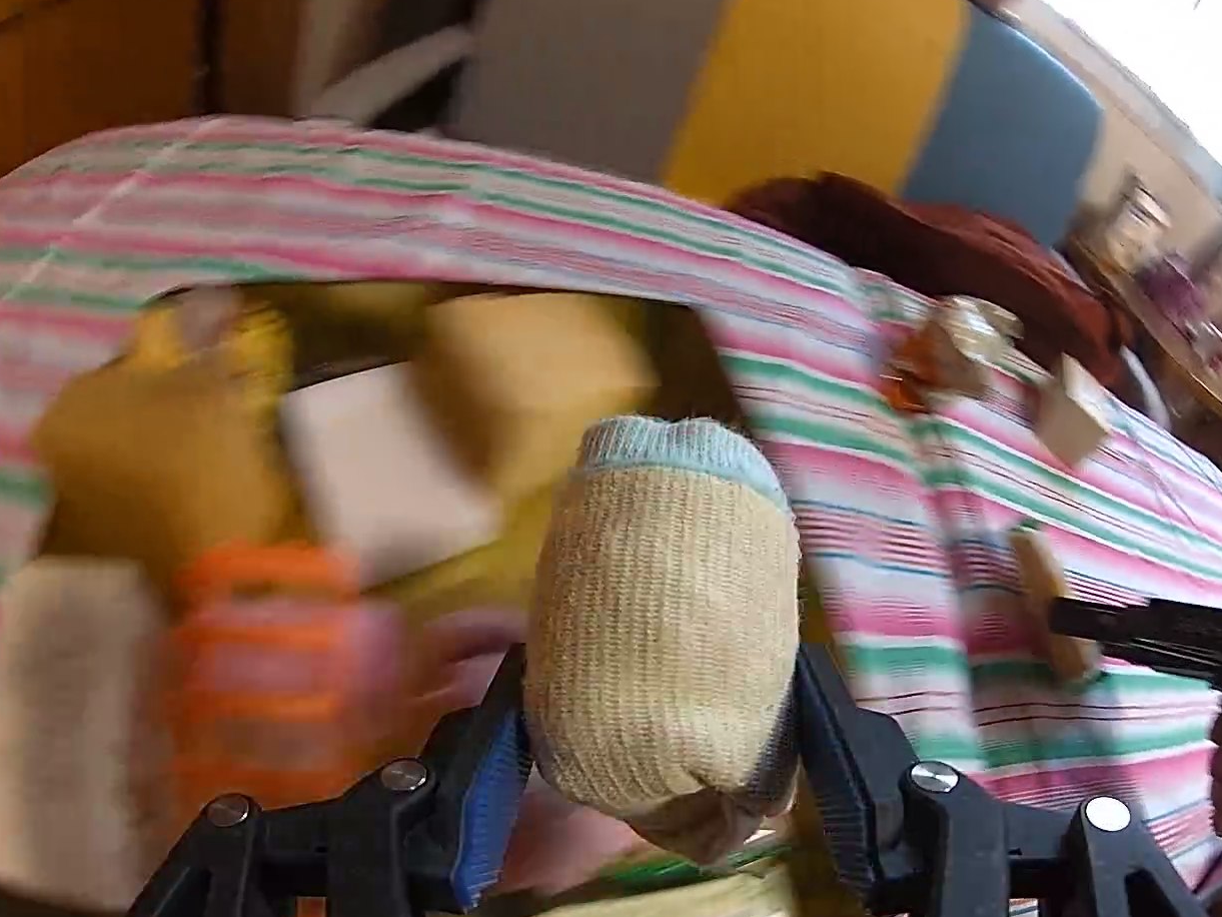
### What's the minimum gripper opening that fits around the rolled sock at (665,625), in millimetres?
47 millimetres

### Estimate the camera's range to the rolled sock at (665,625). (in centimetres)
9.4 centimetres

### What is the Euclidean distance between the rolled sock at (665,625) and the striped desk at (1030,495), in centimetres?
38.2 centimetres

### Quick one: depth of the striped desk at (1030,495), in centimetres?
37.8 centimetres

